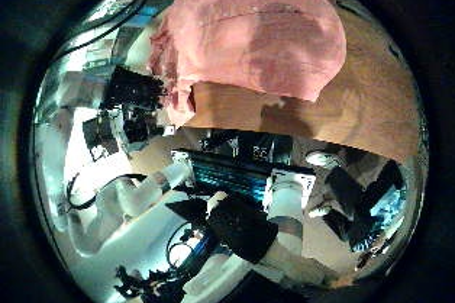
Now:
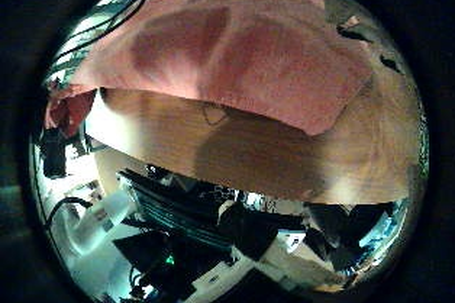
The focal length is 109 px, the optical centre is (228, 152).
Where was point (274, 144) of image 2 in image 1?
[284, 108]
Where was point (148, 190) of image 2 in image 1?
[204, 157]
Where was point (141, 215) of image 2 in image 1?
[190, 181]
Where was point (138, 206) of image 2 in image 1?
[190, 173]
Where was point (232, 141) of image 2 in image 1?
[267, 109]
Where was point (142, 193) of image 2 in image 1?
[197, 160]
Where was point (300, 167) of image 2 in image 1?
[297, 117]
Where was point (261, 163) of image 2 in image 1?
[280, 117]
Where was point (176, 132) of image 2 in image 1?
[240, 108]
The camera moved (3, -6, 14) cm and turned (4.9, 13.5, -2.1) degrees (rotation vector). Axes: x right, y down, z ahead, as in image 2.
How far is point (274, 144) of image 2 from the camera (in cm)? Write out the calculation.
Same point in image 1: (284, 108)
Lens distortion: too large to triangulate
Depth ≈ 8.6 cm
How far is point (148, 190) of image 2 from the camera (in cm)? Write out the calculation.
Same point in image 1: (204, 157)
Lens distortion: too large to triangulate
Depth ≈ 25.7 cm
